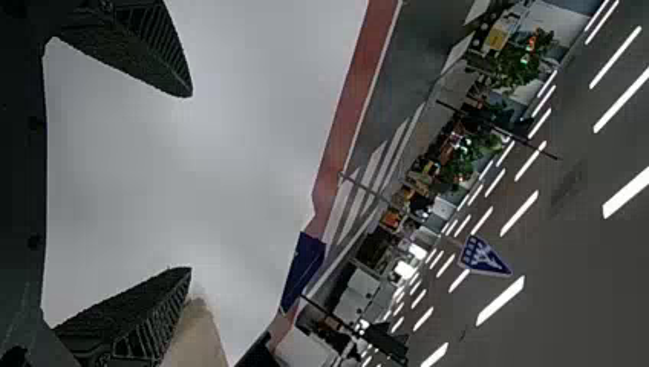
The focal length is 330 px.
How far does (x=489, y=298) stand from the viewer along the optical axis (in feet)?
17.16

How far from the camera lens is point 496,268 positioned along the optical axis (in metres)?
3.19

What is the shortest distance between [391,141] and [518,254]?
9.273ft

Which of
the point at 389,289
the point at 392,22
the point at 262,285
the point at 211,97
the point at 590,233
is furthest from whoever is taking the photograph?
the point at 389,289

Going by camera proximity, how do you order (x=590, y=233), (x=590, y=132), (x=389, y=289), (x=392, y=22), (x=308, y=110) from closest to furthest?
(x=308, y=110), (x=392, y=22), (x=590, y=233), (x=590, y=132), (x=389, y=289)

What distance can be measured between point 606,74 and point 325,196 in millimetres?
6294

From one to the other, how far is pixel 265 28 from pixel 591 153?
615.6 cm

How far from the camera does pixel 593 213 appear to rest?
12.839 feet

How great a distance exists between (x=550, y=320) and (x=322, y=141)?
13.523ft

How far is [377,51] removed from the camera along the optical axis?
3048 mm

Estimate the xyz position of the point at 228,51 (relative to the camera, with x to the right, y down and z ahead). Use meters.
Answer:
(-0.081, -0.110, 0.277)

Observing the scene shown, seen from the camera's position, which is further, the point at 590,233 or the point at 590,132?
the point at 590,132

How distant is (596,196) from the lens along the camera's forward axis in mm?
4068

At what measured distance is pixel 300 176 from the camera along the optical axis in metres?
0.56

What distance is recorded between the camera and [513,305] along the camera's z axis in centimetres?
452.3

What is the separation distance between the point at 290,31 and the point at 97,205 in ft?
0.77

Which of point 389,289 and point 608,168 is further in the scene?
point 389,289

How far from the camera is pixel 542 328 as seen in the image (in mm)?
3585

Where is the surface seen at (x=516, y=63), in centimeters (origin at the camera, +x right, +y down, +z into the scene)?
(449.3, -278.4, 769.7)

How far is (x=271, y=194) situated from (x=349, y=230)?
19.737 ft

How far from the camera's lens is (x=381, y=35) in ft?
9.72

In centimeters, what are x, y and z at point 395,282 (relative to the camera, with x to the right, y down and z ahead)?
(194.0, 274.6, 906.4)

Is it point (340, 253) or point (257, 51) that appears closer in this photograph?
point (257, 51)
